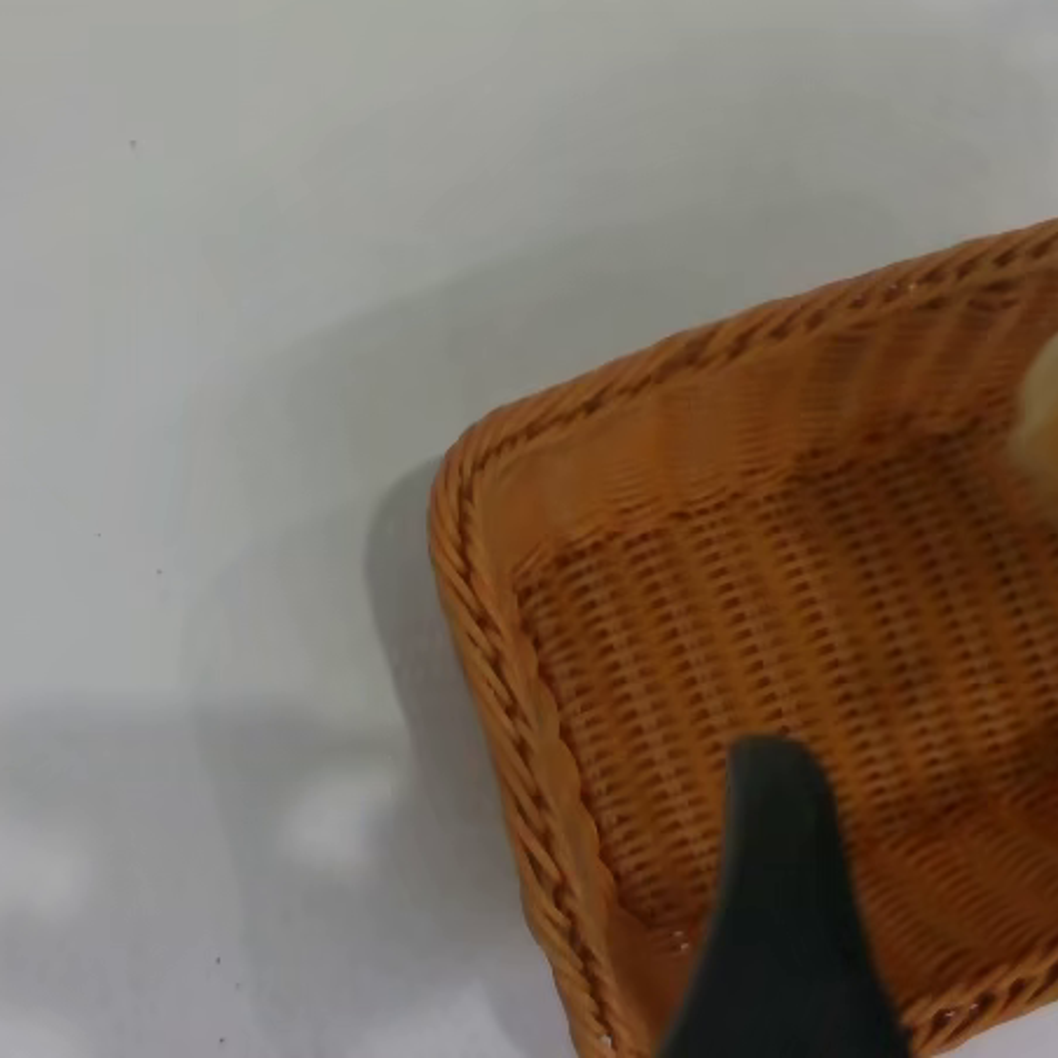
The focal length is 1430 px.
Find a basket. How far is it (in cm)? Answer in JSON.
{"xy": [726, 588], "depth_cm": 48.3}
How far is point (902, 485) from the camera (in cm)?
50.3
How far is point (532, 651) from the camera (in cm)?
46.5
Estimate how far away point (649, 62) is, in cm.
52.6
